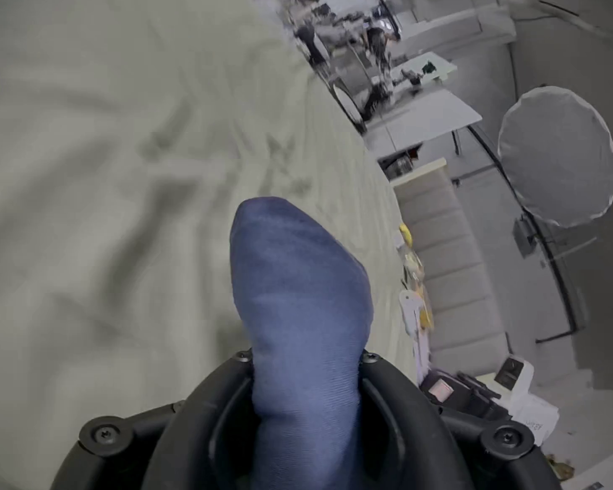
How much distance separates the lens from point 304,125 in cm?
50.4

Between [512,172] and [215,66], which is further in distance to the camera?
[512,172]

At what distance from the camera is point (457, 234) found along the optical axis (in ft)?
3.63

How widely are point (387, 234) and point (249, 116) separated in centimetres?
68.6

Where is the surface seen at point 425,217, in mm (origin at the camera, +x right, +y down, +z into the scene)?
(697, -160, 1283)

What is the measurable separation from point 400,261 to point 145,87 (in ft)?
3.14

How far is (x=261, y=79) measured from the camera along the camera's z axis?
38.2cm

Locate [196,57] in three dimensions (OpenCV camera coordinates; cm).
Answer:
(-14.9, -25.0, 23.2)

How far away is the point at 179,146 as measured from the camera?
0.645 ft

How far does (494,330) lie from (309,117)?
1.08 metres

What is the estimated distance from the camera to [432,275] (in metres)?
1.09

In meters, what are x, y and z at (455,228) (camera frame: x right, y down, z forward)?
(0.802, -0.086, 1.131)

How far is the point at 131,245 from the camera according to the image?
0.467 ft

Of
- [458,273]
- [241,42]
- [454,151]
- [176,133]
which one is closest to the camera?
[176,133]

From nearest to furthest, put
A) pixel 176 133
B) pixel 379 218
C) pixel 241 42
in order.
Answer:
pixel 176 133, pixel 241 42, pixel 379 218

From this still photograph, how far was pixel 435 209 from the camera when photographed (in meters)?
1.26

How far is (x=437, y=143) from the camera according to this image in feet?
9.39

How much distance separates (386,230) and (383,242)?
0.11 meters

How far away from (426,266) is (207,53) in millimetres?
1229

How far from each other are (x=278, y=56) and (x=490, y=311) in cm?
125.0

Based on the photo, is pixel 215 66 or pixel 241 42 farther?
pixel 241 42

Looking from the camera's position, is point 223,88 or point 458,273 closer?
point 223,88

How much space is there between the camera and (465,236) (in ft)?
3.52
